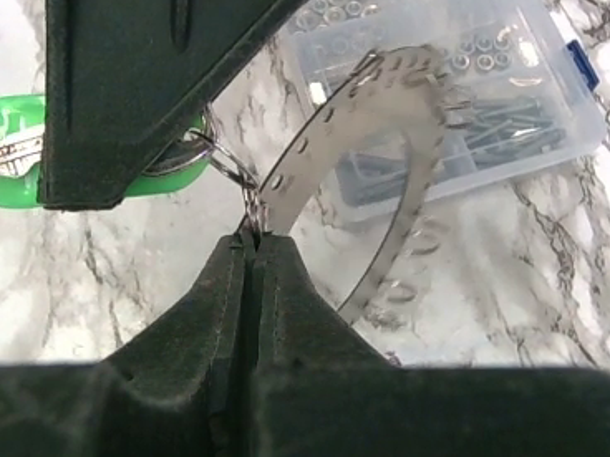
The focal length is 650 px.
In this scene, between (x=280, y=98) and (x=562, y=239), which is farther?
(x=280, y=98)

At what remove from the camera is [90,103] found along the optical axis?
114 millimetres

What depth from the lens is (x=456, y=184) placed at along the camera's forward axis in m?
0.311

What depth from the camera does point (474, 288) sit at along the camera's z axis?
331 millimetres

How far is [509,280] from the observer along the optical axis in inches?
13.07

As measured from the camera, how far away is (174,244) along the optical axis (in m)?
0.343

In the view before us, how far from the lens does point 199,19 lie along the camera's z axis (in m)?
0.118

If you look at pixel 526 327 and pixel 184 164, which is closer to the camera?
pixel 184 164

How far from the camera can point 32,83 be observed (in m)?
0.373

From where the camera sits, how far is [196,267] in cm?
33.9

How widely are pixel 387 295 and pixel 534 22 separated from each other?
16.4cm

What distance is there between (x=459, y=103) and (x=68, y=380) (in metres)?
0.331

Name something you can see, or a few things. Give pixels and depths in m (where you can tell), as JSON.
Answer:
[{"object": "keyring", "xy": [372, 138]}, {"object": "green key", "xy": [4, 154], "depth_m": 0.119}, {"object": "clear box", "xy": [484, 81]}]

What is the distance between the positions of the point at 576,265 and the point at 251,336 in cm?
28.1

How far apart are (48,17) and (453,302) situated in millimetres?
260

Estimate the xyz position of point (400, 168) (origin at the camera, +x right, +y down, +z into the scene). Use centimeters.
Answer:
(4.7, -3.0, 32.3)

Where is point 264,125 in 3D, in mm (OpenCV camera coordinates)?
(-23, -58, 360)

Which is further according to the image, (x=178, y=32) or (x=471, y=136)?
(x=471, y=136)
